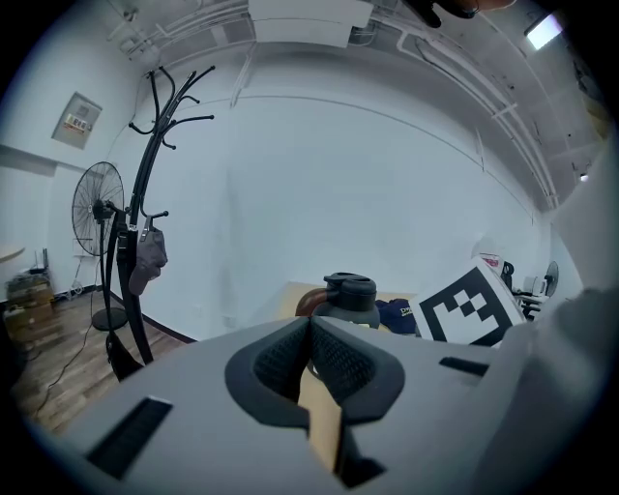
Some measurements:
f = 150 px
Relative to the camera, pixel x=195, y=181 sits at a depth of 91.3 centimeters.
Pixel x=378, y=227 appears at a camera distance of 96.5 centimeters.
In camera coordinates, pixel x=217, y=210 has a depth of 92.7 centimeters.
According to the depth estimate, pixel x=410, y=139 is 95.3 centimeters from the camera.
